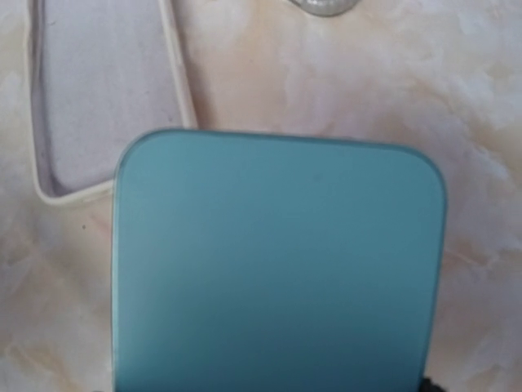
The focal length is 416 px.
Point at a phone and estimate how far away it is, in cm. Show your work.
Position in the image: (277, 270)
Opposite edges: (112, 260), (440, 260)
Size in the image = 440 - 112 = 328 px
Physical size ≈ 7.0 cm
Distance = focal length · physical size / size in the image = 416 · 7.0 / 328 = 8.9 cm
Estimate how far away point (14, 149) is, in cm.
18.6
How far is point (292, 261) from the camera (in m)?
0.084
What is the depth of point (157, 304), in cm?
8.6
